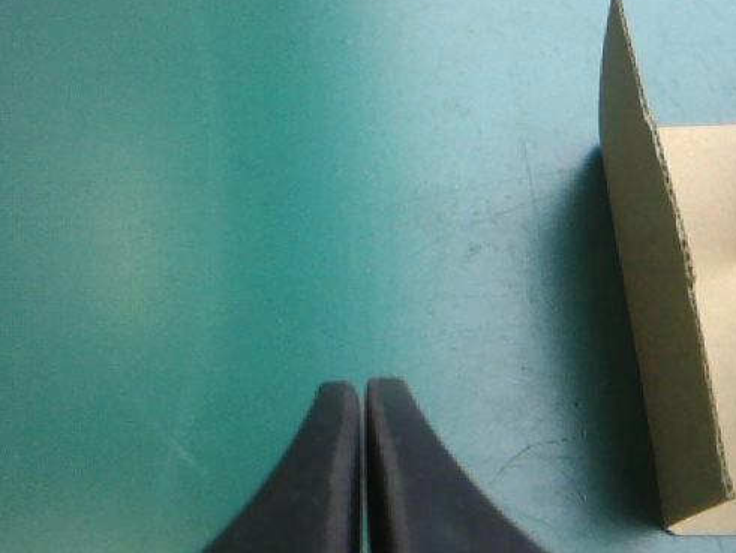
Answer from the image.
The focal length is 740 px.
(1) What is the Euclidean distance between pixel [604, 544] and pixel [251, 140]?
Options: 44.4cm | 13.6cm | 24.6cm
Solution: 24.6cm
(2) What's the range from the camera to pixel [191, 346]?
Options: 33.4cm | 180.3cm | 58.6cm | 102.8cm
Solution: 33.4cm
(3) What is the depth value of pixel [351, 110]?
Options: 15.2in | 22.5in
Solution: 15.2in
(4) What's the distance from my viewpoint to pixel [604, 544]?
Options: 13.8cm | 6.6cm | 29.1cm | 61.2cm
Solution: 29.1cm
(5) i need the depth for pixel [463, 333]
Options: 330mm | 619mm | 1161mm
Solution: 330mm
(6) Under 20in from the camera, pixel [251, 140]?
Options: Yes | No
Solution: Yes
